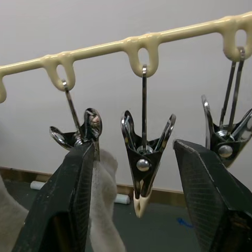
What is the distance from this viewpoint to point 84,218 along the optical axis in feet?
0.241

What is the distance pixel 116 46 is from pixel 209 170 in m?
0.112

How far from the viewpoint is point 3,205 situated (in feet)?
0.493

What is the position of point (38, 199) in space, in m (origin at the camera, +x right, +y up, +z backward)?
(-0.027, -0.023, -0.063)

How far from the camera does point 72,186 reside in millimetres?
66

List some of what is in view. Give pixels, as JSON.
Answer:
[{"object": "empty metal clip", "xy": [144, 167]}]

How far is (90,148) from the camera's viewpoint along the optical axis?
0.093 metres

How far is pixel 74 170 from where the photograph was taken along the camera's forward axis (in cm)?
7.3

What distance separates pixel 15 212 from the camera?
16.0cm

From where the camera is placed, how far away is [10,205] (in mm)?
157

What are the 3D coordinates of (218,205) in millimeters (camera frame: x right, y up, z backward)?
(29, -25, -64)

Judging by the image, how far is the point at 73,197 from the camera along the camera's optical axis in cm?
6.3

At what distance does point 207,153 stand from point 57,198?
57mm

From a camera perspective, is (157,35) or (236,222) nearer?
(236,222)

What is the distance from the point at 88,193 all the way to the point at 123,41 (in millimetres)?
111
